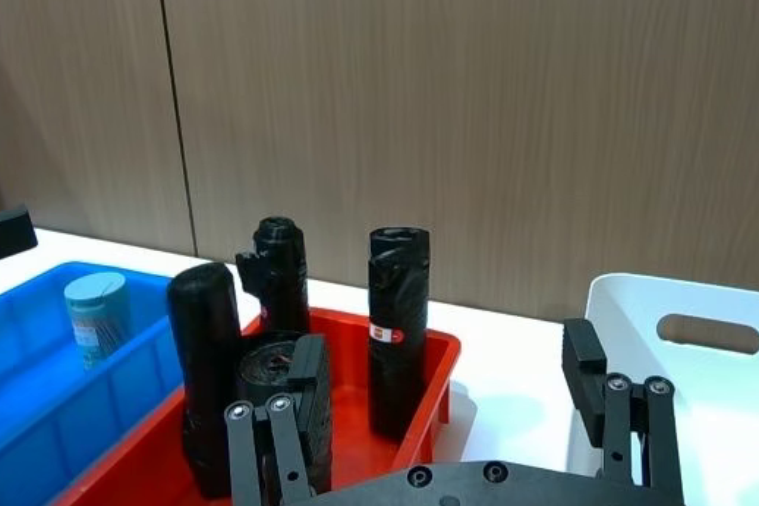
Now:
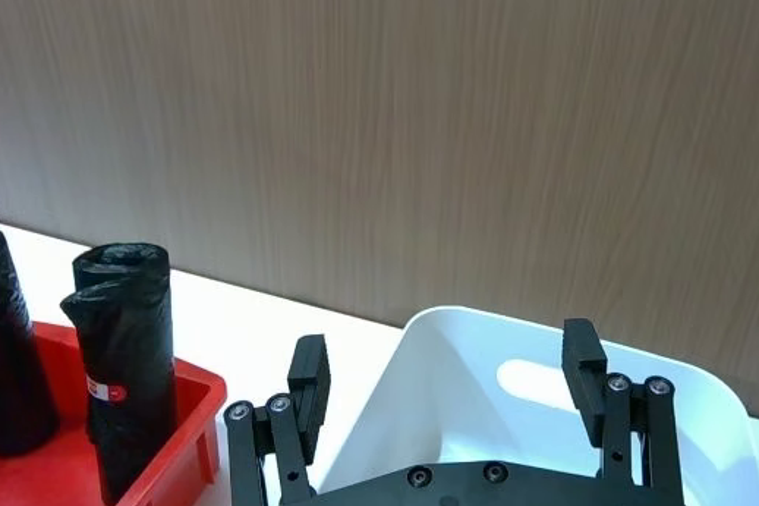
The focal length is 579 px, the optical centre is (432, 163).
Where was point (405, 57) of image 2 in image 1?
[562, 97]
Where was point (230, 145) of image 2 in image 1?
[413, 176]
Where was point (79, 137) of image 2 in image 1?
[283, 179]
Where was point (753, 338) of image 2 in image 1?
out of view
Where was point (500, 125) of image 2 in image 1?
[638, 143]
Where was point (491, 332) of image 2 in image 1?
[656, 291]
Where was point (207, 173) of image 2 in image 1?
[391, 201]
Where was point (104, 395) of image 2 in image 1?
[388, 338]
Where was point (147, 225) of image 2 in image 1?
[332, 249]
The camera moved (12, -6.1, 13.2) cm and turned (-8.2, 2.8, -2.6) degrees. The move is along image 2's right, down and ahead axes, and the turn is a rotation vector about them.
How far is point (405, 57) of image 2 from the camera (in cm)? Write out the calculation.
Same point in image 1: (562, 97)
Lens distortion: small
With the camera's turn undone = (562, 97) rotated by (8.2, -2.8, 2.6) degrees = (540, 18)
Parallax in x = 540 - 405 = 135 px
Pixels from centre = 540 - 432 = 108 px
Depth = (focal length · move right - pixels from centre · move ahead) / parallax = (579 · 12 - 108 · 13.2) / 135 = (6948 - 1425.6) / 135 = 5522.4 / 135 = 40.9 cm
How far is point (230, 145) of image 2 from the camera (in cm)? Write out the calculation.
Same point in image 1: (413, 176)
Lens distortion: small
With the camera's turn undone = (413, 176) rotated by (8.2, -2.8, 2.6) degrees = (386, 91)
Parallax in x = 386 - 230 = 156 px
Pixels from centre = 386 - 432 = -46 px
Depth = (focal length · move right - pixels from centre · move ahead) / parallax = (579 · 12 - (-46) · 13.2) / 156 = (6948 - (-607.2)) / 156 = 7555.2 / 156 = 48.4 cm
